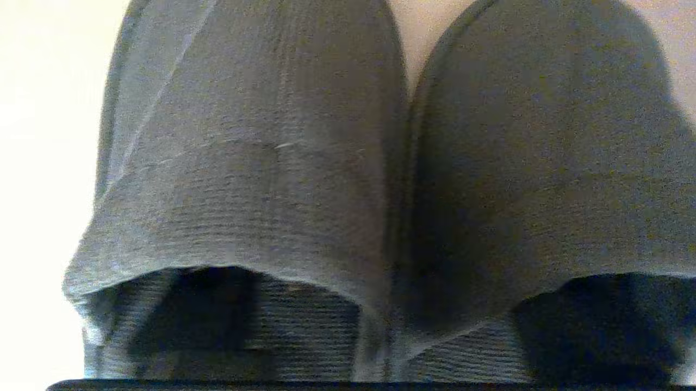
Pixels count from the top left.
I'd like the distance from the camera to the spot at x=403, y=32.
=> 5.3 inches
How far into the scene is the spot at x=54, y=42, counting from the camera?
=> 5.2 inches
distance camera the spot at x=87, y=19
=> 5.3 inches
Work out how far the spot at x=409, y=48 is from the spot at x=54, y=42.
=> 5.3 inches
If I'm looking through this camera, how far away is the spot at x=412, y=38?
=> 5.2 inches
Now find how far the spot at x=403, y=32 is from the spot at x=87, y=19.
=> 4.8 inches
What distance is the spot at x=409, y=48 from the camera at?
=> 5.1 inches
